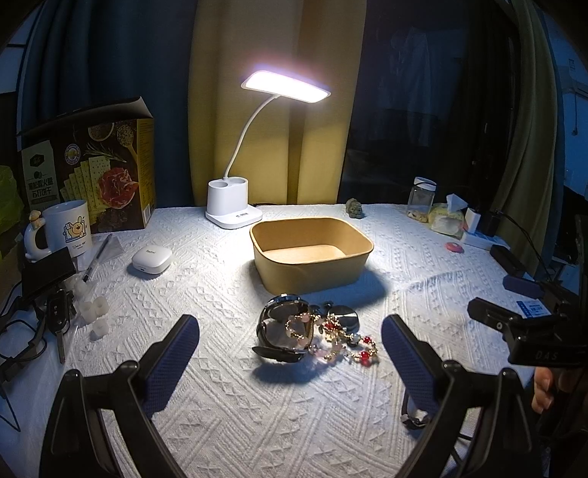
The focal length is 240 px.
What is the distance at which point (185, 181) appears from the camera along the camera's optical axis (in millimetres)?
516

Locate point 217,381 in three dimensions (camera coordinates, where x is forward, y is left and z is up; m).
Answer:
(0.174, 0.069, -0.127)

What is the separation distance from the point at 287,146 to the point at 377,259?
322 mm

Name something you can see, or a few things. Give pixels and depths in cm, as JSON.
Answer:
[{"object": "dark-strapped wristwatch", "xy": [282, 329], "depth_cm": 21.0}, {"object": "round silver case", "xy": [345, 318], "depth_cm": 25.6}, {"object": "lit desk lamp", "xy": [235, 210], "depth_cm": 47.1}, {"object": "tan paper tray", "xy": [313, 253], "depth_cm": 37.7}, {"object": "table", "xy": [223, 402], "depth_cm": 15.7}]

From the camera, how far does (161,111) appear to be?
1.322 feet

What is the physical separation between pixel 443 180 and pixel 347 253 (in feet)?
2.13

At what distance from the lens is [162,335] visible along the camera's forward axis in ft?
0.67

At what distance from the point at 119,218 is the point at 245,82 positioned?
335mm

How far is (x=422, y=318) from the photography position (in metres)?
0.27

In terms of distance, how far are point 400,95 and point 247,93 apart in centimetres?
49.5

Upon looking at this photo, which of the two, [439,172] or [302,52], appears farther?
[439,172]

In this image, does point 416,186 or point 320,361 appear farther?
point 416,186

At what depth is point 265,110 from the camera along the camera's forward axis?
0.45 m

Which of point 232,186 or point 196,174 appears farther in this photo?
point 196,174

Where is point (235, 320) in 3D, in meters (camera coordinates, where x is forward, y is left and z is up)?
(0.245, 0.066, -0.091)

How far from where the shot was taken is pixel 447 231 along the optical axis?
0.52 metres

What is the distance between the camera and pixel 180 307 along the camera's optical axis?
24.6cm

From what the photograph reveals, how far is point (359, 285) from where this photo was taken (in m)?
0.33
